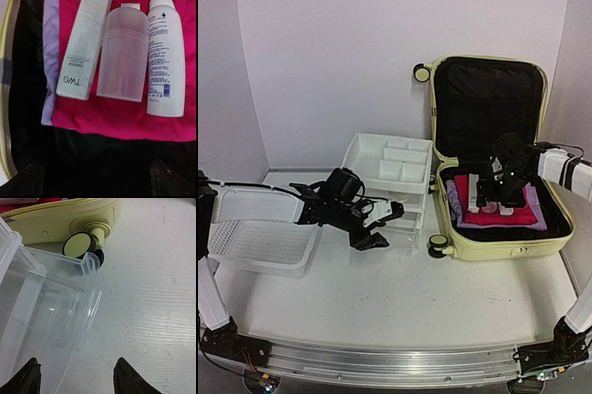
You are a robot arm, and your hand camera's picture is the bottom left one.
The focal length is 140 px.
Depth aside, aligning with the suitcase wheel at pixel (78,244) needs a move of 0.0 cm right and 6.9 cm up.
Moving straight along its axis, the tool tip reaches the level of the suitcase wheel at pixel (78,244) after 15.2 cm.
